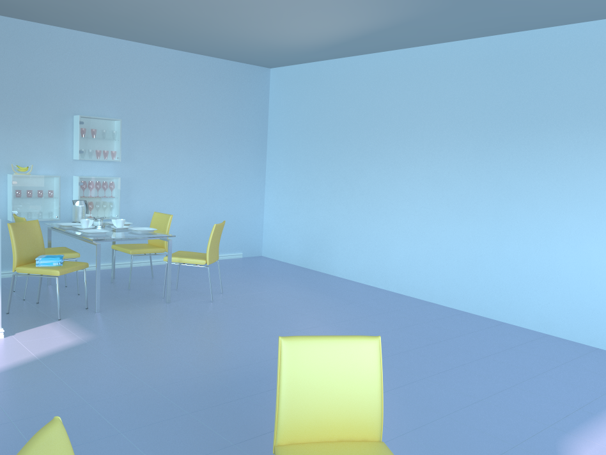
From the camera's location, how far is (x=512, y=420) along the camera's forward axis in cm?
294

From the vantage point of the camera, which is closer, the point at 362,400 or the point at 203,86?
the point at 362,400

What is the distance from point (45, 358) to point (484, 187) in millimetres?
3722

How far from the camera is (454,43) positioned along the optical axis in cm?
540

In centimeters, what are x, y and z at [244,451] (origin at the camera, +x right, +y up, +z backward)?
(-26, -98, -247)

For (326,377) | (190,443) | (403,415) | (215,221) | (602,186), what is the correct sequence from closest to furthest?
(326,377)
(190,443)
(403,415)
(602,186)
(215,221)

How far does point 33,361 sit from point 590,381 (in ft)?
11.3

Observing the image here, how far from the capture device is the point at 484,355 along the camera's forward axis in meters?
3.98

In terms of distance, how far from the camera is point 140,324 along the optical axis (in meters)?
4.28

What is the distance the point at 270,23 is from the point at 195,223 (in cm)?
279

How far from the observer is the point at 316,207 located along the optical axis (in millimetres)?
6810

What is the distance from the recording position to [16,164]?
18.2 feet

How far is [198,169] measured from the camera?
6.91 m

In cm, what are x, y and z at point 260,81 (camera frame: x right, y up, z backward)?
(-55, 190, -738)

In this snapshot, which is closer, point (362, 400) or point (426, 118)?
point (362, 400)

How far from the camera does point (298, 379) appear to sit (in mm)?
1812

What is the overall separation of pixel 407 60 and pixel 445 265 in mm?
2126

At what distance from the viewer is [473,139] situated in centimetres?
514

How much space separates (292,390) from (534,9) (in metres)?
3.70

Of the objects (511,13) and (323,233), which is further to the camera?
(323,233)

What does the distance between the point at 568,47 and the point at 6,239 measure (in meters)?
5.39

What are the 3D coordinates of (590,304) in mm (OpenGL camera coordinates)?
(2188, -584, -4331)

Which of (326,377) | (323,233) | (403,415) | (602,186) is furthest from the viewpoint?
(323,233)
